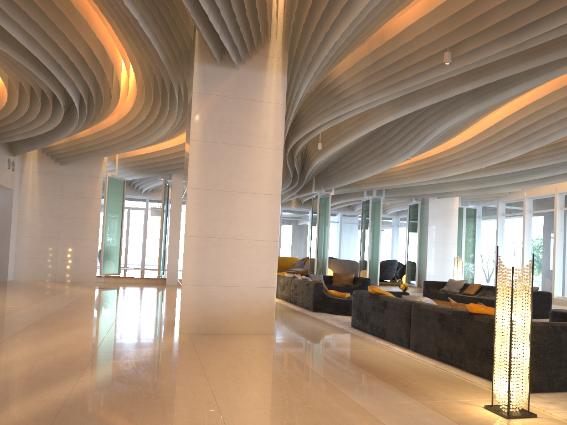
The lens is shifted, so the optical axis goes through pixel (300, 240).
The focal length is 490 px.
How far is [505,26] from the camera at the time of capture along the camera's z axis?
17.6 feet

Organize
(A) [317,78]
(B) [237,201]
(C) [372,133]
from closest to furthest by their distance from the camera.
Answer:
(B) [237,201], (A) [317,78], (C) [372,133]

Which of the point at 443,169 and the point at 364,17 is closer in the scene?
the point at 364,17

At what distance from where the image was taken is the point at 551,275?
15.8 m

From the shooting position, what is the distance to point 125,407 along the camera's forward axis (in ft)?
10.6

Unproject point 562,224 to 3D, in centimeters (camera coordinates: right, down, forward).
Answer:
(825, -52, 1548)

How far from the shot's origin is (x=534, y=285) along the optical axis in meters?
16.5

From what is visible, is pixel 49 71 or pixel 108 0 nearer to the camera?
pixel 108 0

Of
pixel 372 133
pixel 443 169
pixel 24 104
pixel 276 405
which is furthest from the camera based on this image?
pixel 443 169

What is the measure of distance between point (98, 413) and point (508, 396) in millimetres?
2735

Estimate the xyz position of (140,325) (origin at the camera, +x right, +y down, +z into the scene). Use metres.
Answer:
(-2.23, 1.18, 6.85)

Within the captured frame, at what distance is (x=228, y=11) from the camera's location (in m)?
5.49

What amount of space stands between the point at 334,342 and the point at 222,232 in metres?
2.03

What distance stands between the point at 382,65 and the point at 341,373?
4454 mm

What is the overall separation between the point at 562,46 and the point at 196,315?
5.43m

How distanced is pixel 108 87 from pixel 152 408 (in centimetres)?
866

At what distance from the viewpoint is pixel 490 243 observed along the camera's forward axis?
61.6ft

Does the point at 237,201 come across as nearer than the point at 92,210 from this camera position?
Yes

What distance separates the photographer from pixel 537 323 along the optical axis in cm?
410

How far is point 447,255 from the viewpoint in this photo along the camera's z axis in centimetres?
1831

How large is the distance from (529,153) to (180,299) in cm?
924

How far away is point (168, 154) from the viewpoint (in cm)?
1441

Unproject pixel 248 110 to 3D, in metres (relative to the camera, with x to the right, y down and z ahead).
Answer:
(-0.70, -1.75, 6.57)
